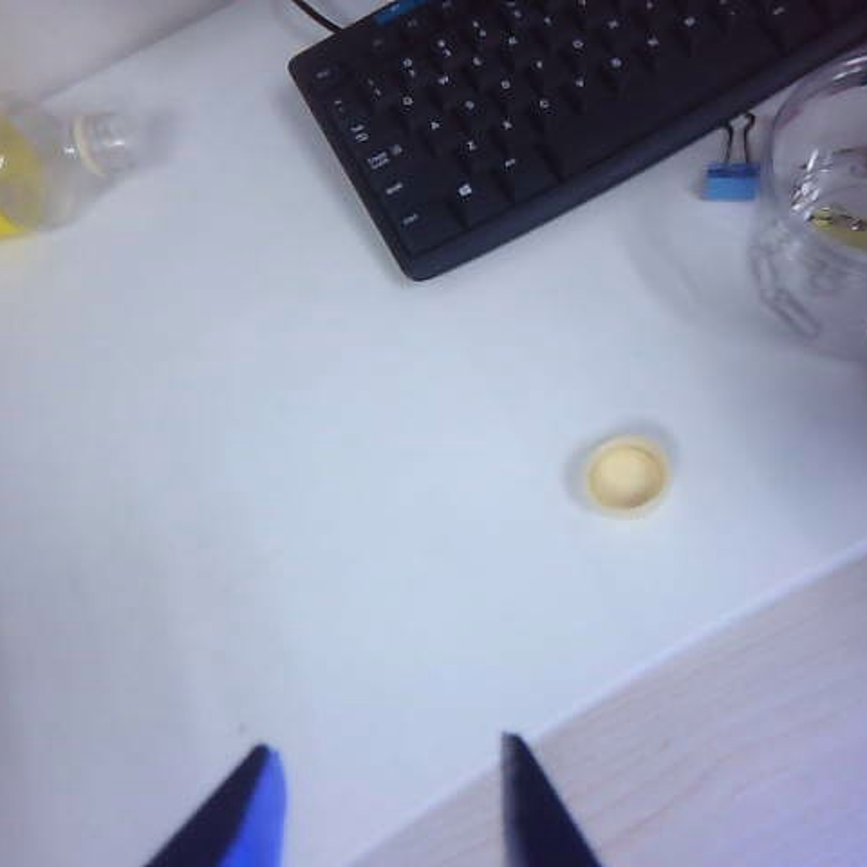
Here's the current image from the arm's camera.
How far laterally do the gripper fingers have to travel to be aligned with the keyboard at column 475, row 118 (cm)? right: 0.8
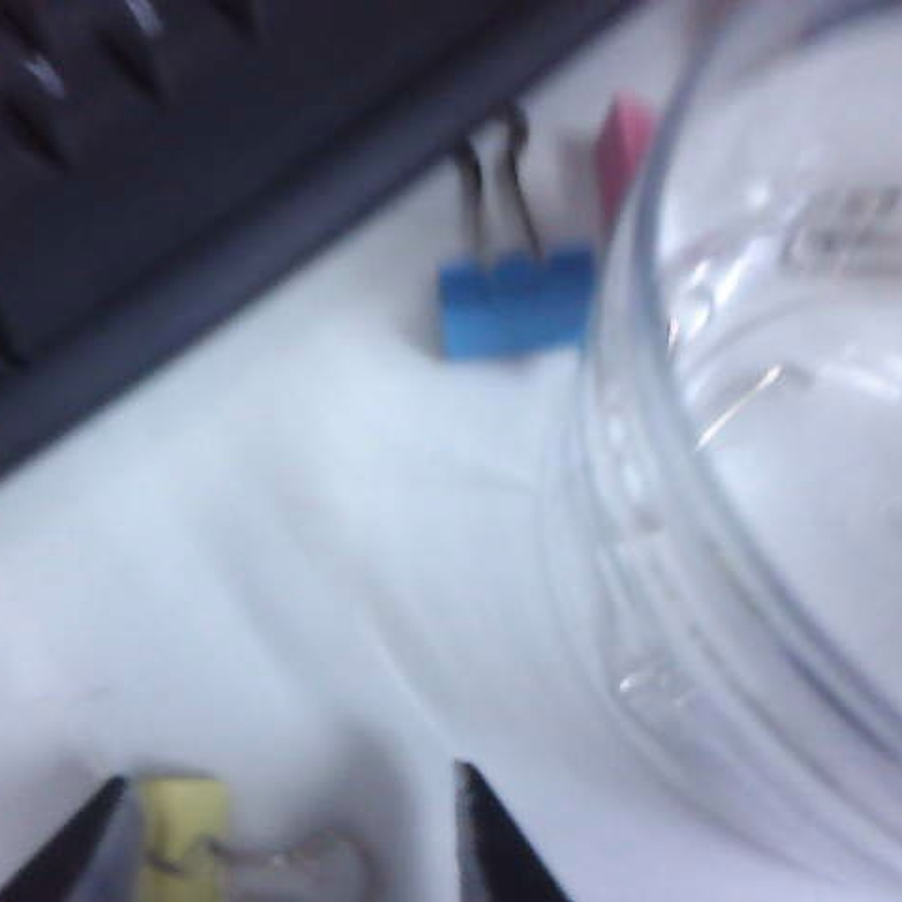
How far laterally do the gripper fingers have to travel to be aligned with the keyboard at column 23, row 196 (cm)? left: 4.7
